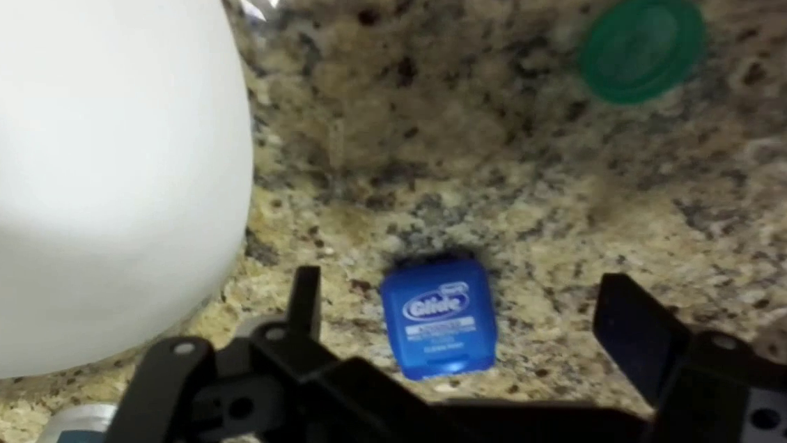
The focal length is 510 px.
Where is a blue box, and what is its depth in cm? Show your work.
Location: (435, 294)
Endpoints: (431, 264), (448, 374)
Apparent size = √((448 − 431)² + (374 − 264)²) = 111 px
Real size ≈ 4.2 cm
Distance = focal length × real size ÷ apparent size = 510 × 4.2 ÷ 111 = 19.3 cm
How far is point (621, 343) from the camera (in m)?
0.145
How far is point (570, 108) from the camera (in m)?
0.157
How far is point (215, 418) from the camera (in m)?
0.111
